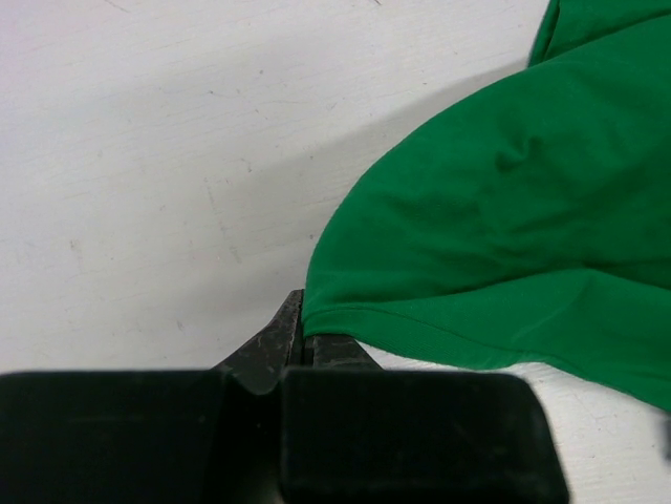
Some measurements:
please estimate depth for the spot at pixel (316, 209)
Its depth is about 27.9 cm.

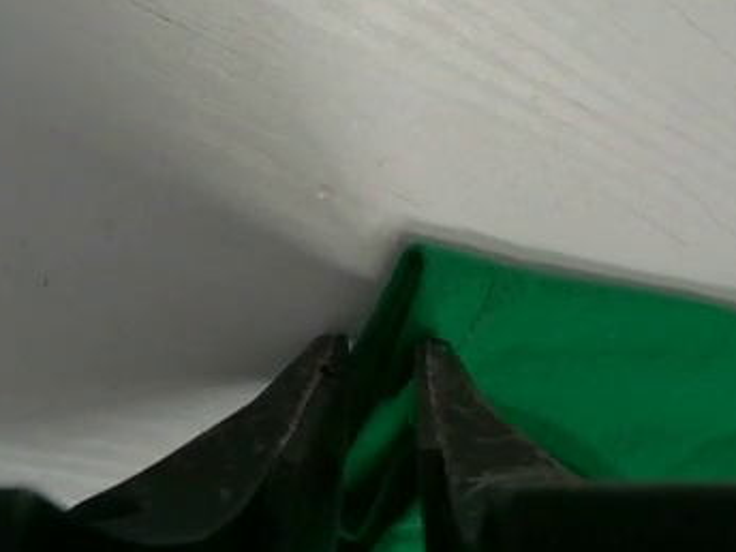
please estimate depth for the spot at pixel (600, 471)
Its depth is about 21.3 cm.

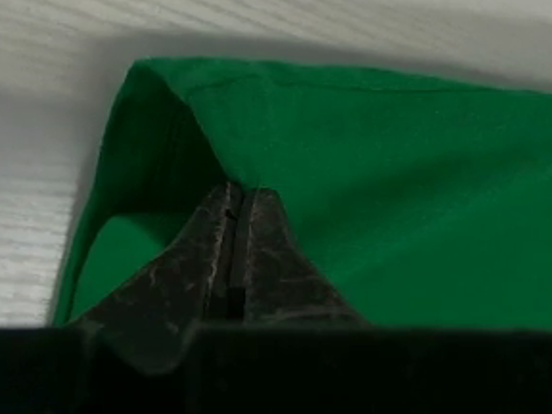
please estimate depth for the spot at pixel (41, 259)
Its depth is about 19.4 cm.

